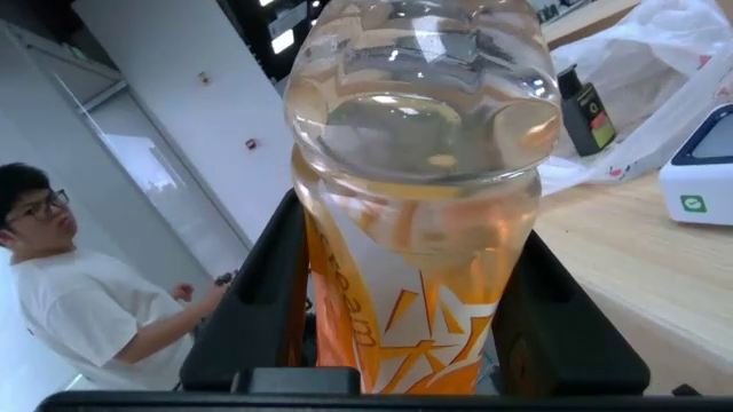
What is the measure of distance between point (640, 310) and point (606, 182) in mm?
211

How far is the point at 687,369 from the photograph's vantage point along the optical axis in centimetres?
23.7

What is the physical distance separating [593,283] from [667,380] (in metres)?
0.108

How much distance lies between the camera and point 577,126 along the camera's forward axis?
1.815 ft

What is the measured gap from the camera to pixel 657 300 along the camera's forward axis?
0.938 feet

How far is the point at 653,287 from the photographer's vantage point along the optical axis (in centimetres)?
29.7

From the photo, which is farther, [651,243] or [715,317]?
[651,243]

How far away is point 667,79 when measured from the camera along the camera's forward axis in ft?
1.796

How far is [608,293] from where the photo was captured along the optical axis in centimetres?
32.1

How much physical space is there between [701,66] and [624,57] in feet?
0.674

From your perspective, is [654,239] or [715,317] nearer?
[715,317]

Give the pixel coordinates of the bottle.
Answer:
(418, 172)

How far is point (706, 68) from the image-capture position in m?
0.375

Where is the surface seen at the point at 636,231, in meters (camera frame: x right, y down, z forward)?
(0.254, 0.022, 0.356)

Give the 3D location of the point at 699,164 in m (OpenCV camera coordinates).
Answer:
(0.247, -0.033, 0.281)

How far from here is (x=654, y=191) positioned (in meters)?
0.389

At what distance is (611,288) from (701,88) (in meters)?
0.242
